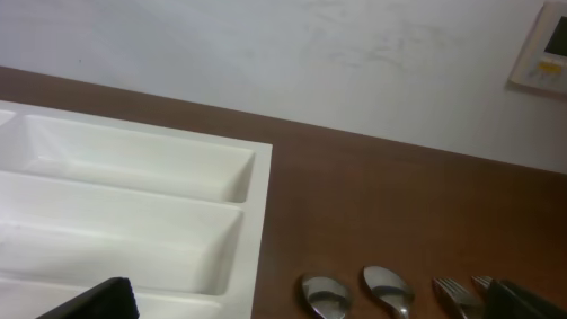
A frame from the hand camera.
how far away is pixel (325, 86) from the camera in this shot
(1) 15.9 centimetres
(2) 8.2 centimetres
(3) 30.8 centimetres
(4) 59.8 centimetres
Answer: 4
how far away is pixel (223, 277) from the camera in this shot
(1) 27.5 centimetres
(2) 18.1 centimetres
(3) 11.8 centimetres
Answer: 1
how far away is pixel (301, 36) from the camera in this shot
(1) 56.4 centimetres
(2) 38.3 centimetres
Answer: 1
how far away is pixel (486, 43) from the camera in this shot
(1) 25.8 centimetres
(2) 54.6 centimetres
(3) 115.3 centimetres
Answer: 2
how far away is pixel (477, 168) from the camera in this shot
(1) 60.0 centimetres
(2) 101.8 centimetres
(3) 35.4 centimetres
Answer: 1
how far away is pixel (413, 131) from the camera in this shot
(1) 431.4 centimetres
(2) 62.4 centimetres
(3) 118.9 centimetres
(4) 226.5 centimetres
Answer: 2
